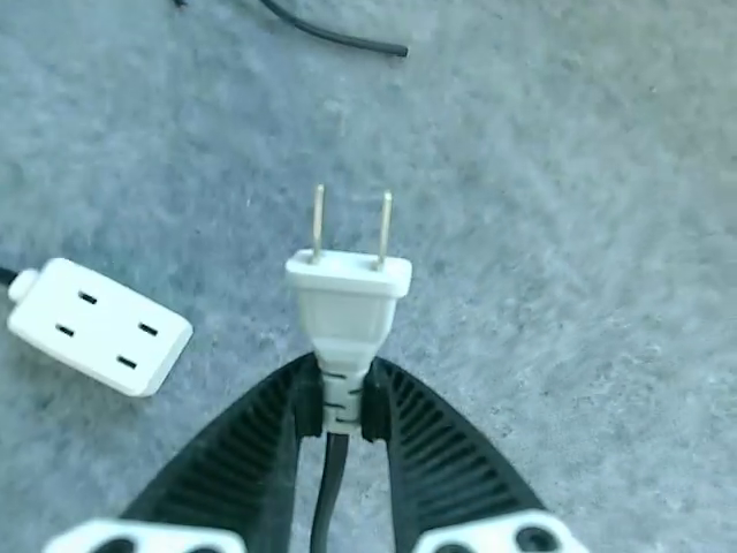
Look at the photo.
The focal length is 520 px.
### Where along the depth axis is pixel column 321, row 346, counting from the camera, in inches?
4.6 in

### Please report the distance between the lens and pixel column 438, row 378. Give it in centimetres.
19.7 cm

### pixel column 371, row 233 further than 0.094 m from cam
Yes

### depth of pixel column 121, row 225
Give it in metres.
0.194 m

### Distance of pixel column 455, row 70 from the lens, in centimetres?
22.6 cm

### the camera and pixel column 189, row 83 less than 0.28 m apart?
Yes

